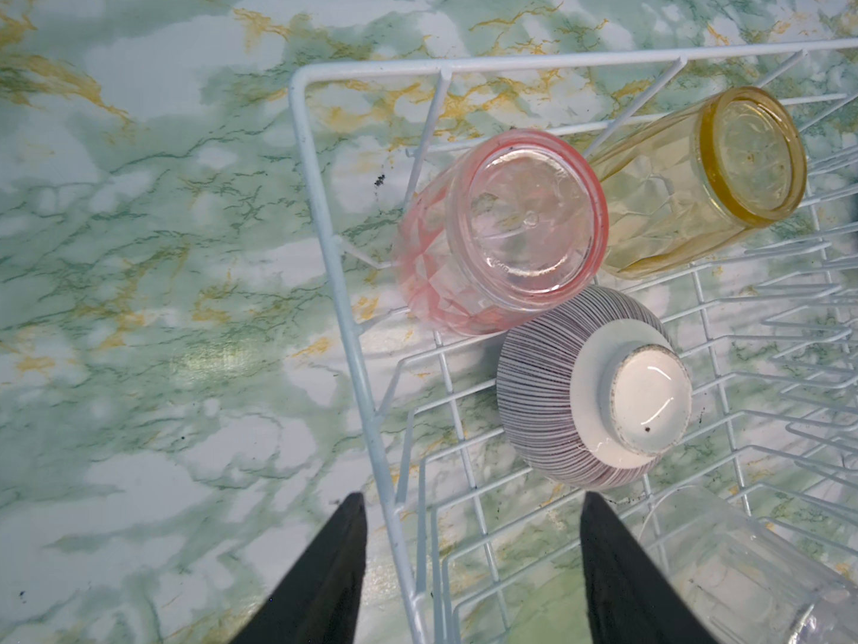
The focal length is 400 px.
Q1. Which horizontal direction in the frame leads the pink tumbler to the dish rack at pixel [851, 435]?
A1. right

Q2. Is the dish rack at pixel [851, 435] a place that the pink tumbler reaches by moving closer to the camera or farther from the camera?
A2. farther

Q3. Image-space vertical direction of the pink tumbler relative to the dish rack at pixel [851, 435]: up or down?
A3. up

